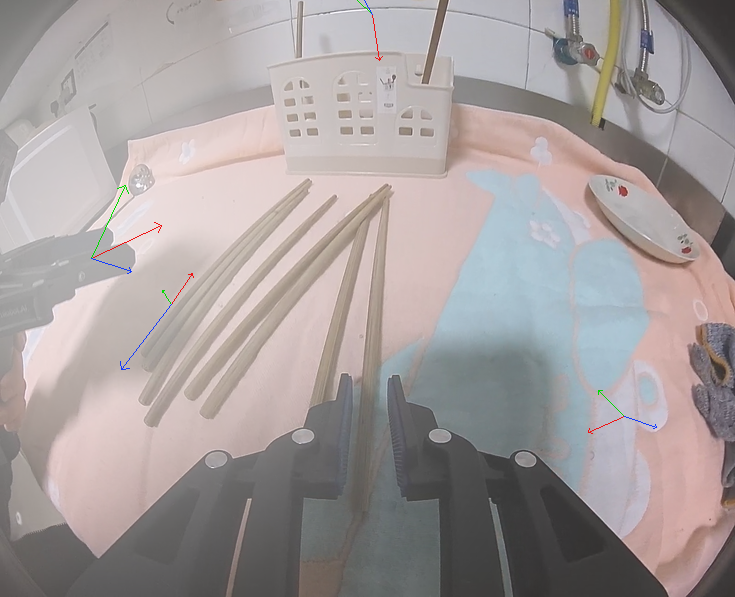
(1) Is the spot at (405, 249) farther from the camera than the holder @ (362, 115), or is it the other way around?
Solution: the holder @ (362, 115)
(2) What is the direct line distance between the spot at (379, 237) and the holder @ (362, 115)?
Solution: approx. 146 millimetres
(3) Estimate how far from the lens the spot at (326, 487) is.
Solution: approx. 64 millimetres
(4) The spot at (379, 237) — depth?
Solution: approx. 208 millimetres
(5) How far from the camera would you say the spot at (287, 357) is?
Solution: approx. 147 millimetres
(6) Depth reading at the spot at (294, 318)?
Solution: approx. 164 millimetres
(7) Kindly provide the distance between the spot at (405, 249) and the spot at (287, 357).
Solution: approx. 114 millimetres
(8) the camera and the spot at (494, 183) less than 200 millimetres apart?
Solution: no
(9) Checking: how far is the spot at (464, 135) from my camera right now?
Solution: approx. 313 millimetres
